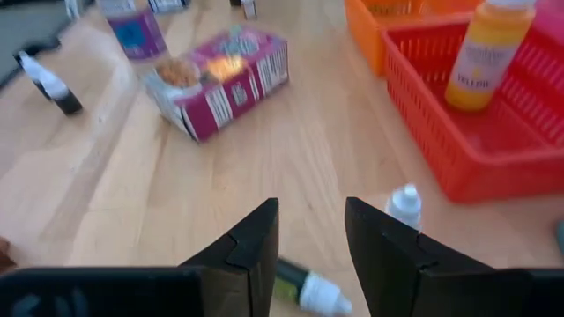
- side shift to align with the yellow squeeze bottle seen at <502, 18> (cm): 13.1 right
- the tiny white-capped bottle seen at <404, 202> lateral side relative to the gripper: right
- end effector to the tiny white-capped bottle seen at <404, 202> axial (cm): 2.7
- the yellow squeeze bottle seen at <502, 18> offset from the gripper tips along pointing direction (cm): 10.7
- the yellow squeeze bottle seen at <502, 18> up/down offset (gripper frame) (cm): 7.7 up
